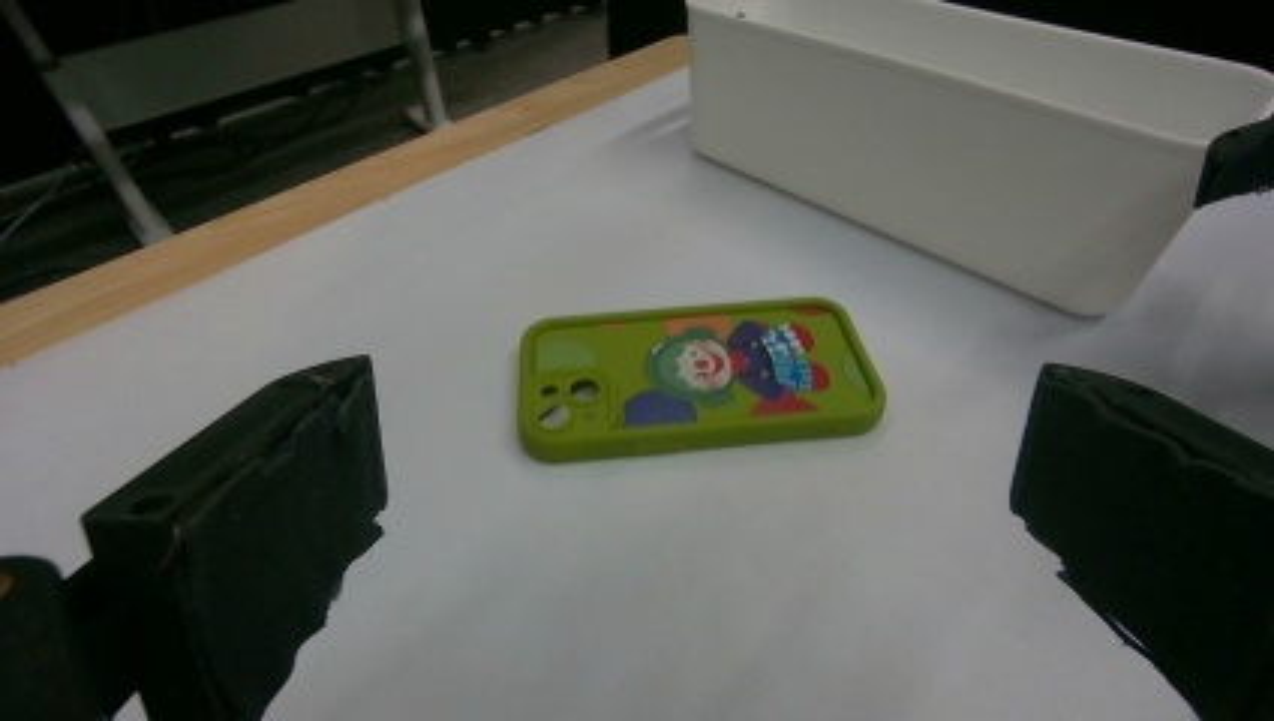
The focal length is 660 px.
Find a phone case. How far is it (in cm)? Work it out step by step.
Pixel: (731, 374)
Edge pixels: (522, 393), (869, 360)
Apparent size = sqrt((869 - 522)**2 + (393 - 360)**2) = 349 px
True size ~ 14.8 cm
Depth = focal length * true size / apparent size = 660 * 14.8 / 349 = 28.0 cm
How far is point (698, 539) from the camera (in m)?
0.235
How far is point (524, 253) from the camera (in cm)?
35.9
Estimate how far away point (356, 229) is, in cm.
37.9
